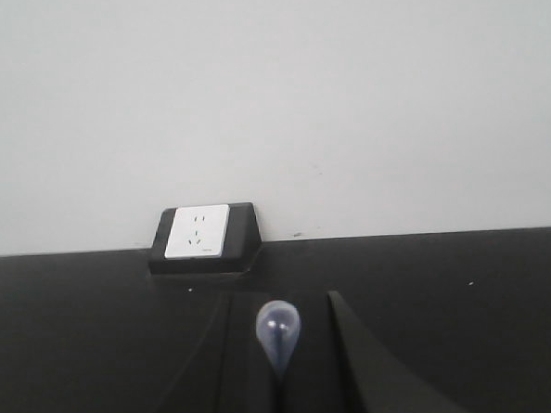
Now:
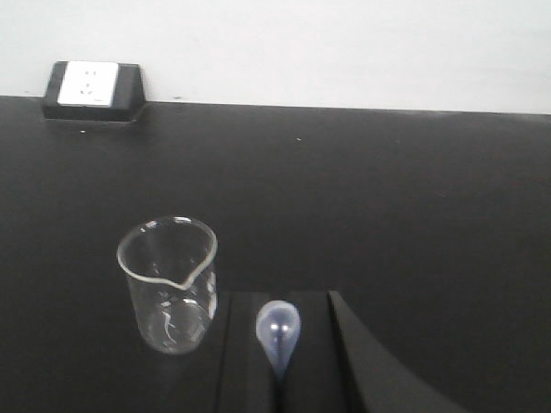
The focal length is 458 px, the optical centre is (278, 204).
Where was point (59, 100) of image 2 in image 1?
[166, 253]
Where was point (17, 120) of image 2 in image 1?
[122, 280]
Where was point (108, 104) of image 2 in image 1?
[219, 253]
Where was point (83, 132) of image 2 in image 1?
[190, 290]
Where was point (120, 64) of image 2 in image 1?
[230, 205]
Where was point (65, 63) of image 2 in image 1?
[173, 210]
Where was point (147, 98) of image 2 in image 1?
[264, 239]
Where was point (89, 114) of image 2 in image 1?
[198, 267]
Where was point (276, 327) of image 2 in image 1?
moved
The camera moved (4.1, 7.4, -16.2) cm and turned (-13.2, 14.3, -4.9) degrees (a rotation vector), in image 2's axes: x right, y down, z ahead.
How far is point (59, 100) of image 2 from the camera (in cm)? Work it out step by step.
Same point in image 1: (166, 253)
Lens distortion: small
With the camera's turn undone = (166, 253) rotated by (13.2, -14.3, 4.9) degrees = (33, 130)
Shift in y = 130 - 100 = 30 px
Pixels from centre = 130 - 204 = -74 px
Depth = (focal length × move down - pixels from centre × move ahead) / shift = (458 × 7.4 - (-74) × (-16.2)) / 30 = (3389.2 - 1198.8) / 30 = 2190.4 / 30 = 73.0 cm
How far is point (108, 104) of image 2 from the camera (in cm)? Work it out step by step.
Same point in image 1: (219, 253)
Lens distortion: small
With the camera's turn undone = (219, 253) rotated by (13.2, -14.3, 4.9) degrees = (96, 135)
Shift in y = 135 - 104 = 31 px
Pixels from centre = 135 - 204 = -69 px
Depth = (focal length × move down - pixels from centre × move ahead) / shift = (458 × 7.4 - (-69) × (-16.2)) / 31 = (3389.2 - 1117.8) / 31 = 2271.4 / 31 = 73.3 cm
